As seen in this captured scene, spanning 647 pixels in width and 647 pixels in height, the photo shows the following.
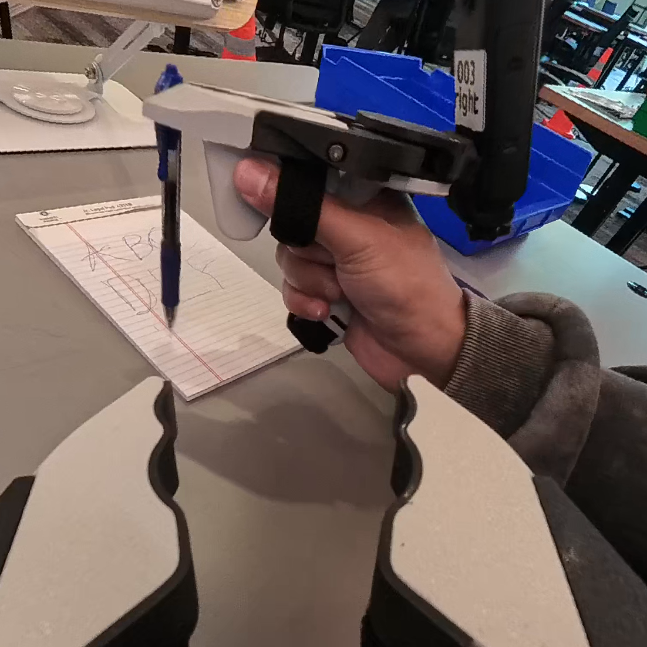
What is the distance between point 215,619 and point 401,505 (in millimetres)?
151

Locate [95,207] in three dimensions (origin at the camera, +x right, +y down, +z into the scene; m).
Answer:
(-0.184, -0.087, 0.393)

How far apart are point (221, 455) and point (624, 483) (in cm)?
20.9

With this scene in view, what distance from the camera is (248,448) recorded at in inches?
10.20

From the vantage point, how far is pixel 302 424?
28.7 cm

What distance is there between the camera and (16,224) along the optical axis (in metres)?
0.350

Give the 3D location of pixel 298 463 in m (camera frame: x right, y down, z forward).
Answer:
(-0.015, 0.083, 0.262)

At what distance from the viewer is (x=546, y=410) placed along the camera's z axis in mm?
230

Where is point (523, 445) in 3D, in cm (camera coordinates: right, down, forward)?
(9.4, 6.1, 22.4)

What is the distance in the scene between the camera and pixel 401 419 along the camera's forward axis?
11.5 cm

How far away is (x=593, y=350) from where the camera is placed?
243mm

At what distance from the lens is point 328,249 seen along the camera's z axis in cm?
25.2

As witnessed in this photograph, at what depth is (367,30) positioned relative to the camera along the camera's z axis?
13.117ft

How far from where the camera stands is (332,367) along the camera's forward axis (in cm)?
33.9
